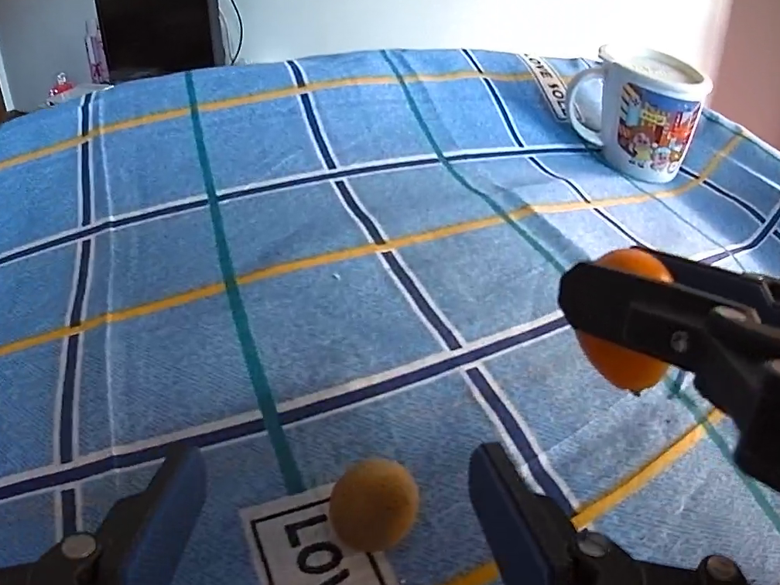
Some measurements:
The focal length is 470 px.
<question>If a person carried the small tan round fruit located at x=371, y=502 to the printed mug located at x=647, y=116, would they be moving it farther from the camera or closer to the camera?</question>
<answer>farther</answer>
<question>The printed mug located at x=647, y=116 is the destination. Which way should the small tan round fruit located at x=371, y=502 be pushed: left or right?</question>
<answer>right</answer>
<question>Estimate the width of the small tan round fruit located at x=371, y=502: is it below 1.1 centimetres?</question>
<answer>no</answer>
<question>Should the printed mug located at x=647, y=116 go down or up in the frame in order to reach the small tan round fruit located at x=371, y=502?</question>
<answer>down</answer>
